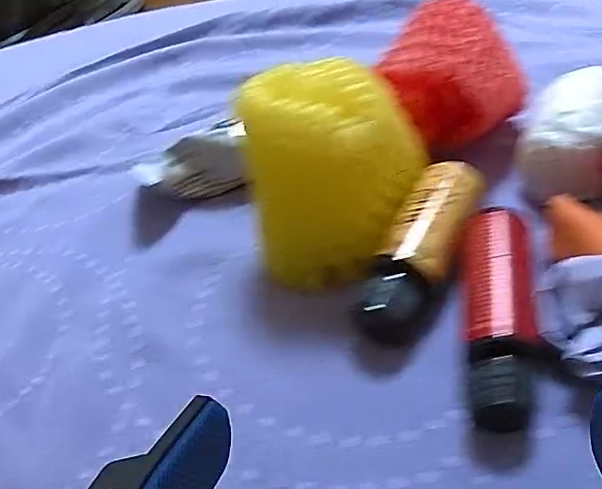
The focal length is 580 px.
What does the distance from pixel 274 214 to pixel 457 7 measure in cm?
11.9

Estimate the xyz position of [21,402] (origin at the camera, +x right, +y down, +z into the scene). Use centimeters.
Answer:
(-10.5, 5.6, 19.0)

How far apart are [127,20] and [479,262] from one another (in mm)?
430

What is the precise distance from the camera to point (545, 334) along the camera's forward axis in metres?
0.15

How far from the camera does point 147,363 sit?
0.19m

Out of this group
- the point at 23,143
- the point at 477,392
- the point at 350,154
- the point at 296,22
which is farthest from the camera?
the point at 296,22

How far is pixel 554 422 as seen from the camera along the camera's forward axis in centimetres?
14.6

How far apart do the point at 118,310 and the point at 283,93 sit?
10.3cm

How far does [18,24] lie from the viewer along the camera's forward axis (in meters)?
2.34

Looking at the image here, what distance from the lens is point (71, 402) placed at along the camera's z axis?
18.6 centimetres

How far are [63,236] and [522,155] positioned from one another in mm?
205

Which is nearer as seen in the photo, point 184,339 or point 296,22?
point 184,339

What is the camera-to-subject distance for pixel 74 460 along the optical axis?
16.9 centimetres

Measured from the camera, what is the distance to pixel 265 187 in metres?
0.19

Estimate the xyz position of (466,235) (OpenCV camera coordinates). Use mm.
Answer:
(55, -3, 186)

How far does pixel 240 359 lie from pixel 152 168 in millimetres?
99

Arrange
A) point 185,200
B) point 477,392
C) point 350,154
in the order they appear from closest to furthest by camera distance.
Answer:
point 477,392 → point 350,154 → point 185,200

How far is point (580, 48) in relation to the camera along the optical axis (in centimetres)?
29.6

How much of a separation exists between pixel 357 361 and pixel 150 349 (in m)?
0.07

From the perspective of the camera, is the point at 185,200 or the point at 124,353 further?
the point at 185,200

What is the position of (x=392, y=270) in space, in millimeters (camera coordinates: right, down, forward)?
(28, 8, 179)

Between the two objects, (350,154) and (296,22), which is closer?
(350,154)

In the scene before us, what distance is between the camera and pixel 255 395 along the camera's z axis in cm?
17.6
